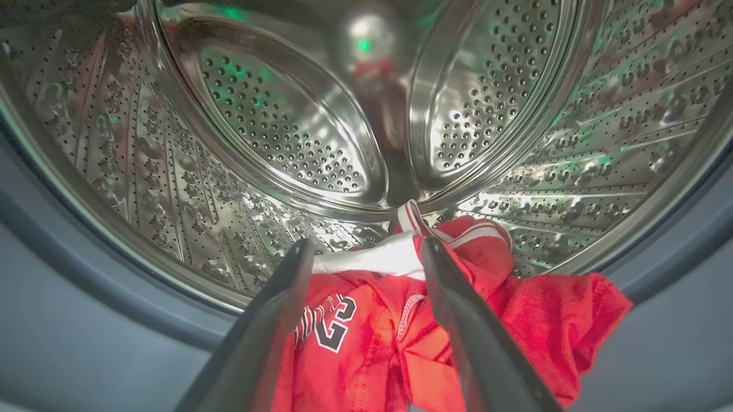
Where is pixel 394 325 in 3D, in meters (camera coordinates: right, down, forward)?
(0.016, 0.058, 0.156)

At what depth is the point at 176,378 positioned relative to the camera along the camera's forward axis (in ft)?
0.492

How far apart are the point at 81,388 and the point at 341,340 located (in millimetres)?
122

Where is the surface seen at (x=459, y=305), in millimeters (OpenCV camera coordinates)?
(24, 22, 72)

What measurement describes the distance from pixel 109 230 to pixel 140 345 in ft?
0.251

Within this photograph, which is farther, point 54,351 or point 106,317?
point 106,317

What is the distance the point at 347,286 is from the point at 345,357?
0.042 metres

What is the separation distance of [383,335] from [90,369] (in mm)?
145

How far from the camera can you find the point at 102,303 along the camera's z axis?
14.9cm

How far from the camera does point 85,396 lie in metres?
0.119

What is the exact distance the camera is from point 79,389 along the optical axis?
4.68 inches

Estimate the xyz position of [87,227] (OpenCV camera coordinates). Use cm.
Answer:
(-16.6, 0.3, 16.1)

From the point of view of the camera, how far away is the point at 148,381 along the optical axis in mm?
141

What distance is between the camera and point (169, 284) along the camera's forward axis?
0.614 feet

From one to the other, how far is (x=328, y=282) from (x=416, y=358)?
0.073 meters

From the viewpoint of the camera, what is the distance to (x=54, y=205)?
0.481 ft

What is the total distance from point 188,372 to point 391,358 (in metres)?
0.115

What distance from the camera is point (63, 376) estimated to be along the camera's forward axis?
116 mm

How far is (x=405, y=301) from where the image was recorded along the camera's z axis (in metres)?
0.158
